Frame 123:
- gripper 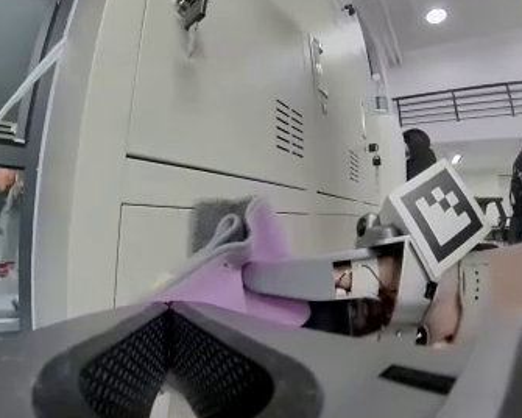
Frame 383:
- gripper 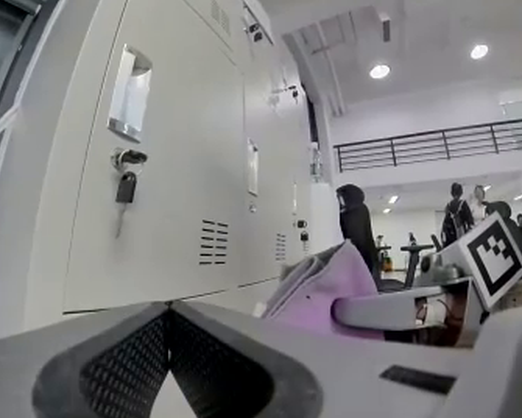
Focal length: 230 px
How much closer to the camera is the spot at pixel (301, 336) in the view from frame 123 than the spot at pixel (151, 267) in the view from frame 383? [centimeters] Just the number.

14.5

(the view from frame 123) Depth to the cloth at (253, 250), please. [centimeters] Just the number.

22.1

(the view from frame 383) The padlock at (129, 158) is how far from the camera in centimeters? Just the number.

17.1

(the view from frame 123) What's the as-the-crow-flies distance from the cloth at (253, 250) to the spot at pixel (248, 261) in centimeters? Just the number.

1.1

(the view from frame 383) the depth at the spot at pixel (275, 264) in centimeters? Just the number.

56.9

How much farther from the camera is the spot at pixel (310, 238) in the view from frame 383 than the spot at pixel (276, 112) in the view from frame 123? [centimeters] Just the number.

67.0

